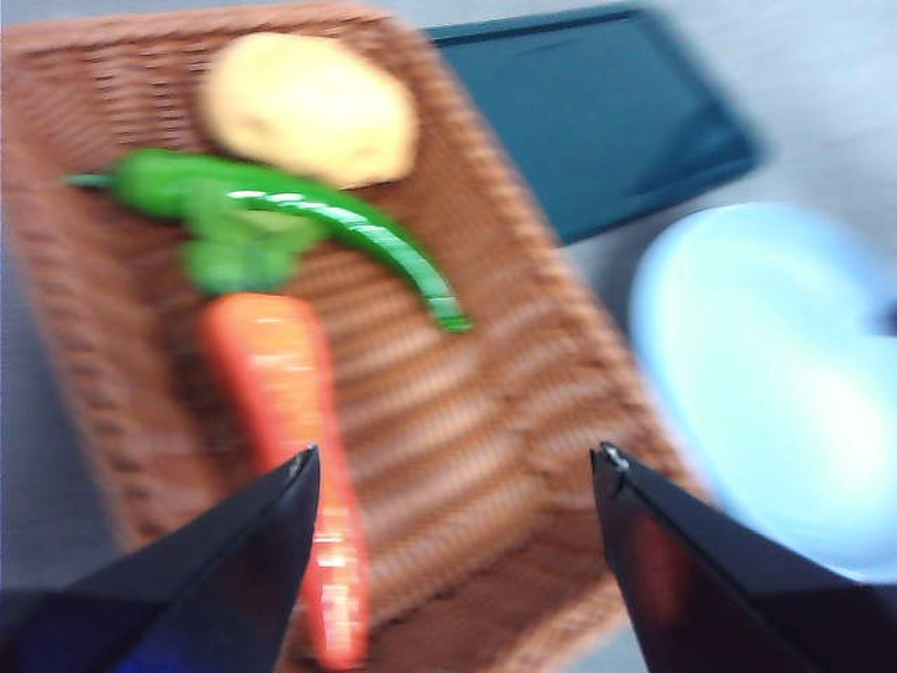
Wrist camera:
Is the gripper located left or right of the yellow-tan potato in the camera view? -> right
If the gripper stays where it is, which is farther from its fingertips, the carrot or the slim green vegetable? -> the slim green vegetable
Taking the carrot as the reference point, is the wicker basket located at (468,431) to the right or to the left in the picture? -> right
On the screen, to get to the wicker basket located at (468,431), which vertical direction does the yellow-tan potato need to take? -> down
